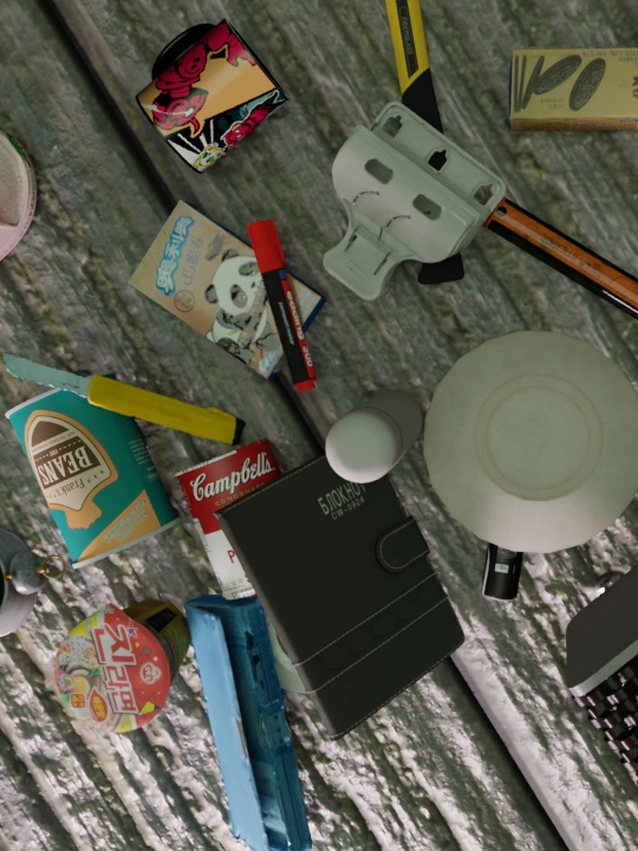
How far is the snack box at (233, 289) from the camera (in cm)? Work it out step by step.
Edges: (160, 228), (307, 327)
Actual size across the view ≈ 15.3 cm
Size in pixels = √((307 - 160)² + (327 - 228)²) = 177 px
Focal length ≈ 1080 px
Distance from the camera = focal length · actual size / size in pixels = 1080 · 15.3 / 177 = 93.4 cm
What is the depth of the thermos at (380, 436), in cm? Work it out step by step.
Edges: (336, 473), (414, 395)
Actual size across the view ≈ 8.6 cm
Size in pixels = √((414 - 336)² + (473 - 395)²) = 110 px
Distance from the camera = focal length · actual size / size in pixels = 1080 · 8.6 / 110 = 84.4 cm
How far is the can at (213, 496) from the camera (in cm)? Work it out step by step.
Edges: (202, 462), (253, 595)
Actual size across the view ≈ 12.3 cm
Size in pixels = √((253 - 202)² + (595 - 462)²) = 142 px
Distance from the camera = focal length · actual size / size in pixels = 1080 · 12.3 / 142 = 93.5 cm
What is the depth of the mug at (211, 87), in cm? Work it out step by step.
Edges: (157, 132), (254, 53)
Actual size across the view ≈ 10.5 cm
Size in pixels = √((254 - 157)² + (132 - 53)²) = 125 px
Distance from the camera = focal length · actual size / size in pixels = 1080 · 10.5 / 125 = 90.7 cm
